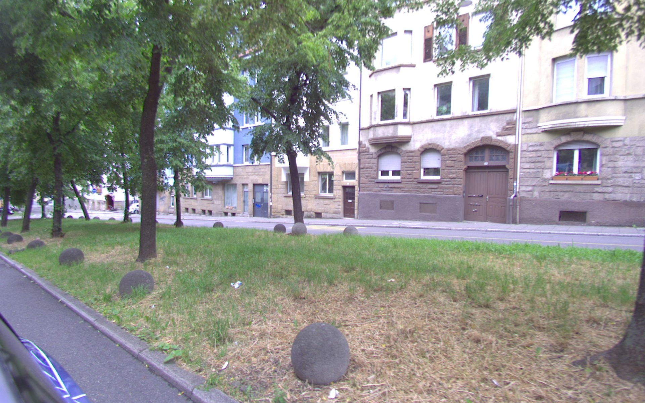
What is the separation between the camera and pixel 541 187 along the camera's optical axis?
14998mm

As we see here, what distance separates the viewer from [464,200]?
687 inches

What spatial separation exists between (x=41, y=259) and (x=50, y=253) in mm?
290

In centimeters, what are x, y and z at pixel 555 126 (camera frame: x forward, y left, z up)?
(1438, -1020, 308)

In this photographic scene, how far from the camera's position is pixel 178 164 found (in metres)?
13.5

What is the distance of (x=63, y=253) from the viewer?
8736 mm

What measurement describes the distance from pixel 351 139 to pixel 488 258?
16.7 meters

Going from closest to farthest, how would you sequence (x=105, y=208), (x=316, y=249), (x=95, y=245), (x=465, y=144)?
(x=316, y=249), (x=95, y=245), (x=465, y=144), (x=105, y=208)

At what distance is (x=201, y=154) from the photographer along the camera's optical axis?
16.1m

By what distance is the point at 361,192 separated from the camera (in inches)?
836

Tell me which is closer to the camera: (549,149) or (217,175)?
(549,149)

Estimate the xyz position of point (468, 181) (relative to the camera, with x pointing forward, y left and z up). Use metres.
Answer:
(17.46, -7.88, 0.95)

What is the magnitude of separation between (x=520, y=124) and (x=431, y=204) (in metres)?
5.62

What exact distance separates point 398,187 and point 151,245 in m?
15.0

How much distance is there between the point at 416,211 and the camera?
18841 millimetres

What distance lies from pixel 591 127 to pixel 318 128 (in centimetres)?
1144

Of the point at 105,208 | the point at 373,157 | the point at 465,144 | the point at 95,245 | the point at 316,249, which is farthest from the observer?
the point at 105,208

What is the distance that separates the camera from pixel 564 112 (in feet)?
46.0

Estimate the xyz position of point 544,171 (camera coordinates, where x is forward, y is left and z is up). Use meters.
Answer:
(14.89, -10.06, 1.25)

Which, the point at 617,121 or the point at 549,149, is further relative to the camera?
the point at 549,149

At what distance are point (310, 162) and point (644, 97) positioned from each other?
1730 centimetres

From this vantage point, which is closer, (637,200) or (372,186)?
(637,200)

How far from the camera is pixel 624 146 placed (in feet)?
43.0
